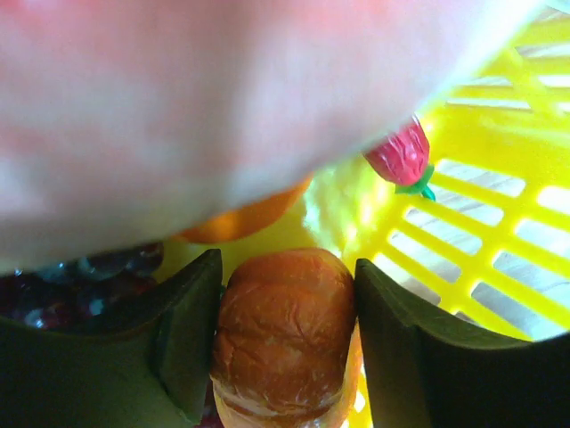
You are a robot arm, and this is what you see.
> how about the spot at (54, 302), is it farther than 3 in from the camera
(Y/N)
Y
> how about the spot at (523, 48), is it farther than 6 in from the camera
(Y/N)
N
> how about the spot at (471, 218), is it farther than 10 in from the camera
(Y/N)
N
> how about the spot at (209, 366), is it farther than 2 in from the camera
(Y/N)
Y
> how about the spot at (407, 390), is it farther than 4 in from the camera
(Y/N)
N
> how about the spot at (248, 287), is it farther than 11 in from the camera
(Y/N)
N
